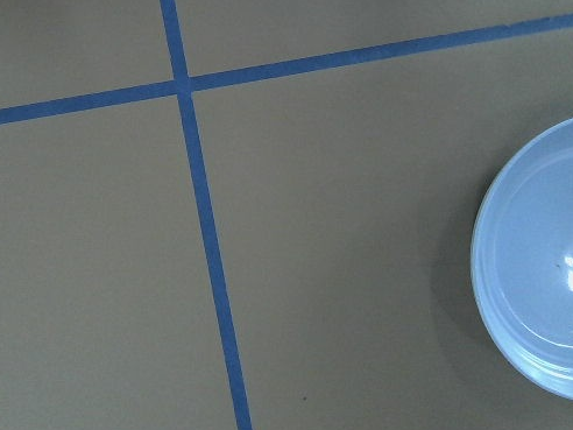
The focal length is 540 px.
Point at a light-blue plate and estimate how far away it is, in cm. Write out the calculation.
Position in the image: (547, 259)
Endpoints: (538, 135), (538, 385)
Span in the image = 385 - 135 = 250 px
Real span ≈ 17.2 cm
Depth = focal length * real span / span in the image = 540 * 17.2 / 250 = 37.2 cm
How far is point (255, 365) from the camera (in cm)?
37.5
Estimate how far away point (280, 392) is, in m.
0.377
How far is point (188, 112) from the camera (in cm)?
36.7
